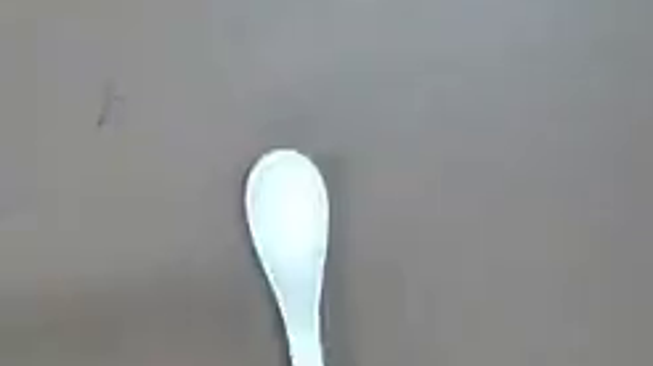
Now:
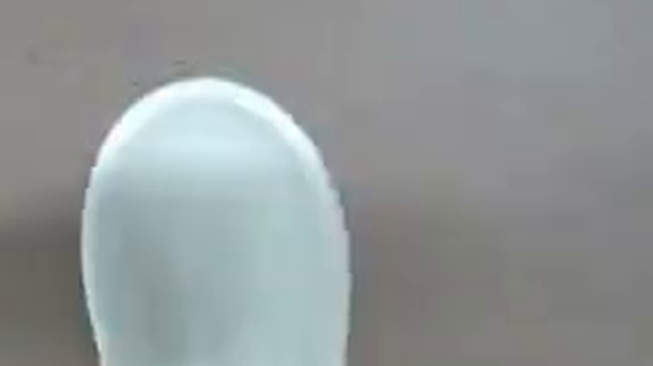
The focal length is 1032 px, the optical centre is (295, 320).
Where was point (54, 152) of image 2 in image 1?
[55, 169]
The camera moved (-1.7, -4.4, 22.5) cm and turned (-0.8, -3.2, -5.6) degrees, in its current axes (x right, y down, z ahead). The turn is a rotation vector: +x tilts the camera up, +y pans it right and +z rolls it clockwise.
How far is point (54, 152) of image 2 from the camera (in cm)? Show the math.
Match in image 1: (55, 169)
Lens distortion: small
Corrected for the turn = (55, 169) rotated by (0.8, 3.2, 5.6) degrees = (131, 136)
Disparity in x = 131 - 54 = 77 px
Pixels from centre = 131 - 295 = -164 px
Depth = (focal length * move right - pixels from centre * move ahead) / disparity = (1032 * (-1.7) - (-164) * 22.5) / 77 = (-1754.4 - (-3690)) / 77 = 1935.6 / 77 = 25.1 cm
